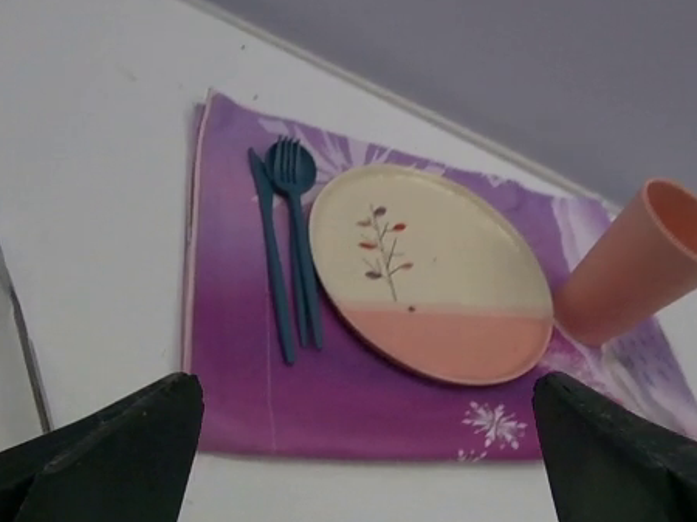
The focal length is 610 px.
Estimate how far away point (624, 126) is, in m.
0.629
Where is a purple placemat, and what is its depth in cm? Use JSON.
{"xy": [344, 403], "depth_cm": 36.5}
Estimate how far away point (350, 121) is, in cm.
55.1
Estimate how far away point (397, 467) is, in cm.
36.6
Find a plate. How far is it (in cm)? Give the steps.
Position in the image: (423, 268)
Endpoints: (325, 187), (535, 363)
Size in the image = √((535 - 325)² + (363 - 187)²) = 274 px
Real size ≈ 20.7 cm
Distance = focal length · real size / size in the image = 610 · 20.7 / 274 = 46.1 cm
